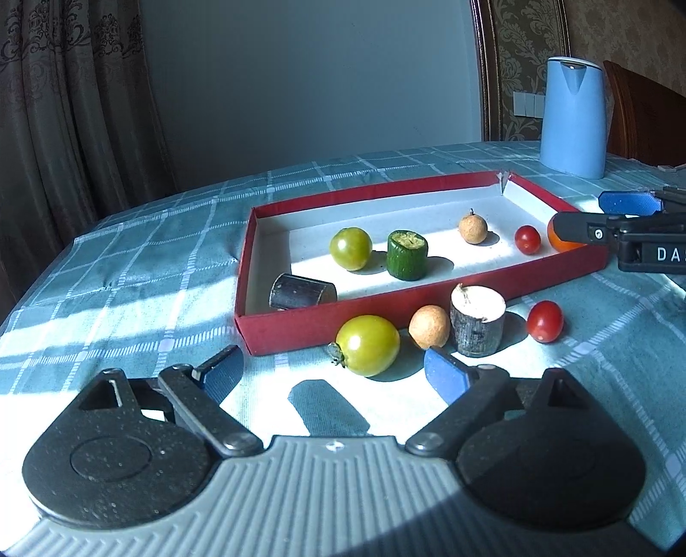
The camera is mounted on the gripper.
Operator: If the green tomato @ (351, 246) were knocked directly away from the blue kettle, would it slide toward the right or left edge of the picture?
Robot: left
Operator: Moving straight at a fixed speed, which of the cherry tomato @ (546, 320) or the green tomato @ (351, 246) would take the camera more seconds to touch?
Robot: the green tomato
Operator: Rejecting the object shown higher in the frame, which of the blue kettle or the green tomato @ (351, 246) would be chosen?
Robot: the green tomato
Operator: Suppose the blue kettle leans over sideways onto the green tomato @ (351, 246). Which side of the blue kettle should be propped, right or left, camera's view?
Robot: left
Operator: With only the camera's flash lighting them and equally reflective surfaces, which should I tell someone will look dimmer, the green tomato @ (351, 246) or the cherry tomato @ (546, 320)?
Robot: the green tomato
